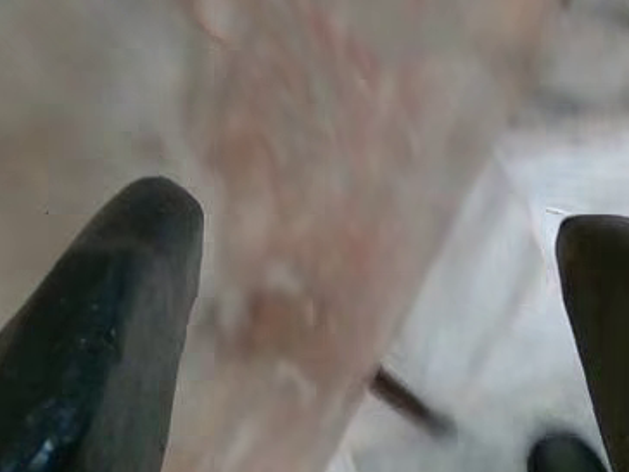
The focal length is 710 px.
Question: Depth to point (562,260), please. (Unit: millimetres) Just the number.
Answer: 99

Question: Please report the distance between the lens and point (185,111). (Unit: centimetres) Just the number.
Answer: 15.1

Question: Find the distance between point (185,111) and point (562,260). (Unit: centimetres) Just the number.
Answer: 8.7

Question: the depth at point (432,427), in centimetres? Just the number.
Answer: 68.8

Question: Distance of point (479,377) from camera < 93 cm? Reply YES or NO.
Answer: YES

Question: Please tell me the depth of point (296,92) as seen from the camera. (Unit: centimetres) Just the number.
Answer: 18.5

